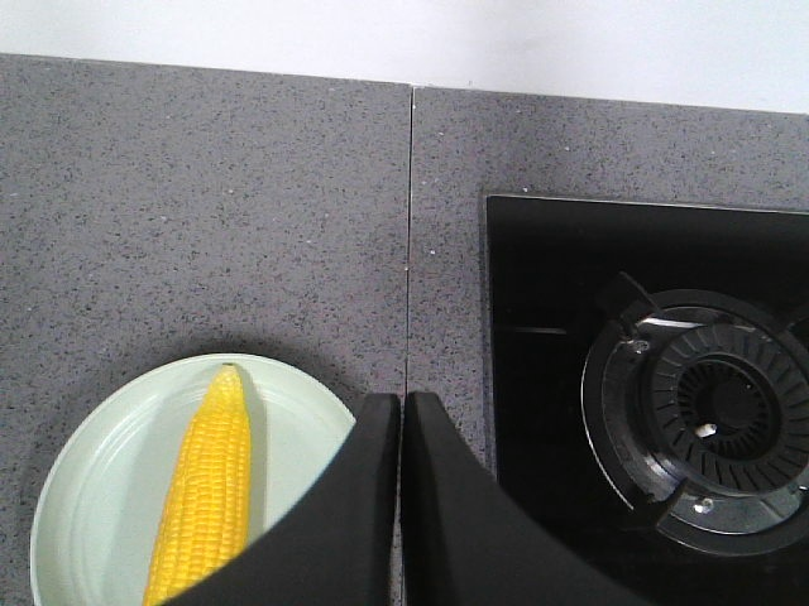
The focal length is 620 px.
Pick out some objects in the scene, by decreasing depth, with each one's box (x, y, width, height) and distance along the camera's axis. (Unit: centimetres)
1. black gas stove: [487, 197, 322, 406], 41.7 cm
2. light green plate: [30, 354, 324, 252], 36.6 cm
3. yellow corn cob: [143, 365, 107, 241], 34.1 cm

